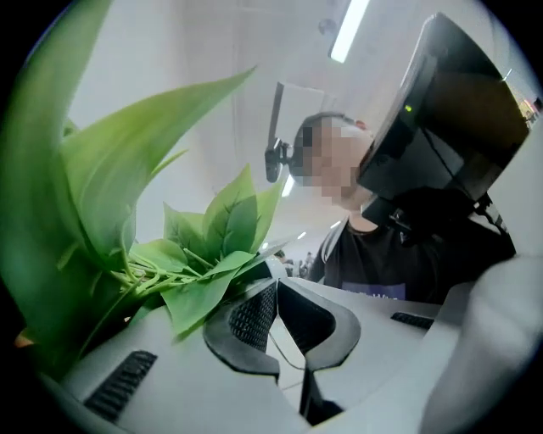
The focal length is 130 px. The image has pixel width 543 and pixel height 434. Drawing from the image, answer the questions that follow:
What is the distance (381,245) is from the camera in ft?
0.650

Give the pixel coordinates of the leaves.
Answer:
(196, 279)

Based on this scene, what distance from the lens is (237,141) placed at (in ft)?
5.657

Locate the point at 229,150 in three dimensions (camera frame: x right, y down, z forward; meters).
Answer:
(-0.732, -1.029, 1.806)

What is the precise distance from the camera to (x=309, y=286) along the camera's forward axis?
8.5cm

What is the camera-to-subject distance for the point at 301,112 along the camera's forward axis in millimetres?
1292

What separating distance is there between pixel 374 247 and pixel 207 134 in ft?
6.741

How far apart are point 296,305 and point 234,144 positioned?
2.133 m

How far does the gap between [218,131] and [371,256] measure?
203.2cm

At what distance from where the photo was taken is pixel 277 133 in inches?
58.54

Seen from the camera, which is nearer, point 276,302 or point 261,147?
point 276,302

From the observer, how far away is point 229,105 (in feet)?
4.052

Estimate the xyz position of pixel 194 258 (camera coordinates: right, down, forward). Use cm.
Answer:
(-7.8, 4.0, 10.8)

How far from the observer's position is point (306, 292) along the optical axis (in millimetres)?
78

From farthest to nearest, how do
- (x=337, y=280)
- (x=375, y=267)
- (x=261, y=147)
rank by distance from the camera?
(x=261, y=147) > (x=337, y=280) > (x=375, y=267)

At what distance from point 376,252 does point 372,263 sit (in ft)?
0.072

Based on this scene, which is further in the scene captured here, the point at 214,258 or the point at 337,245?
the point at 337,245

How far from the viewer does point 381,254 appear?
0.189 meters
